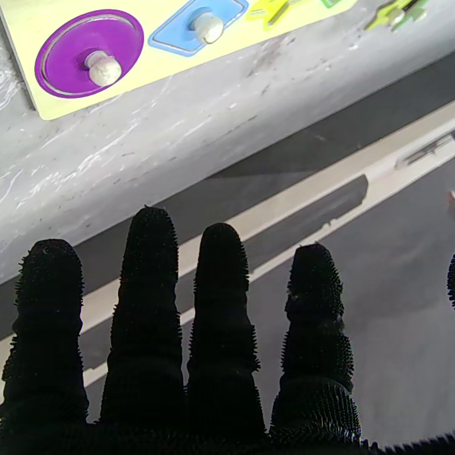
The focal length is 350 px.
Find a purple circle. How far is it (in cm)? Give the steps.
Pixel: (103, 30)
Opposite edges: (40, 85), (137, 22)
Size in pixels = sqrt((137 - 40)^2 + (85 - 22)^2) = 116 px
Real size ≈ 4.9 cm
Distance from the camera = focal length * real size / size in pixels = 350 * 4.9 / 116 = 14.8 cm
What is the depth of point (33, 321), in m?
0.092
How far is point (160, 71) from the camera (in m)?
0.186
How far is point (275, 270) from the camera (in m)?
0.561
